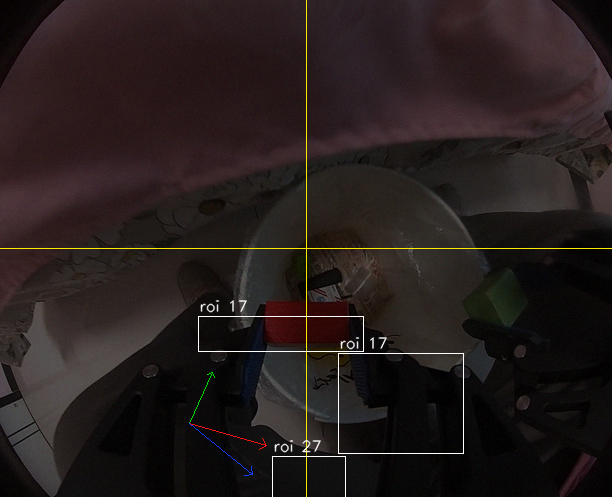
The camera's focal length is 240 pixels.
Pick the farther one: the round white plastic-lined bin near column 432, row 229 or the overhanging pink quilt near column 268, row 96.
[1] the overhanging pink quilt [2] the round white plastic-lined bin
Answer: [2] the round white plastic-lined bin
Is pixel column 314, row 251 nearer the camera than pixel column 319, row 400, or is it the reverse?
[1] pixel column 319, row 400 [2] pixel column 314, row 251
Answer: [1] pixel column 319, row 400
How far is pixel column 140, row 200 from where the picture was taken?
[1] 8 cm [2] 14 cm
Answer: [1] 8 cm
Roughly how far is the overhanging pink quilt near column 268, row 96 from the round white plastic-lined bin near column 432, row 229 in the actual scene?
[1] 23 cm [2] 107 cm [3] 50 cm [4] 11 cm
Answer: [1] 23 cm
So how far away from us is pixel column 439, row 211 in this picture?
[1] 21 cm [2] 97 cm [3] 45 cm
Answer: [1] 21 cm
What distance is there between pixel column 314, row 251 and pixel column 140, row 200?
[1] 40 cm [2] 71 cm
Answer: [1] 40 cm
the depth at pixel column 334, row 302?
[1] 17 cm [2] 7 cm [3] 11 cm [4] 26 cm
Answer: [3] 11 cm
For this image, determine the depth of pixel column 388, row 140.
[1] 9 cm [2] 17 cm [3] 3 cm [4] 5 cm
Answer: [1] 9 cm
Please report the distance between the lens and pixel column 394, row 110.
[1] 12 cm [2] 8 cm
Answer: [2] 8 cm
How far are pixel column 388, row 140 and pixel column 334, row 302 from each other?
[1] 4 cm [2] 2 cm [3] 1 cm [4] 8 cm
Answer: [4] 8 cm
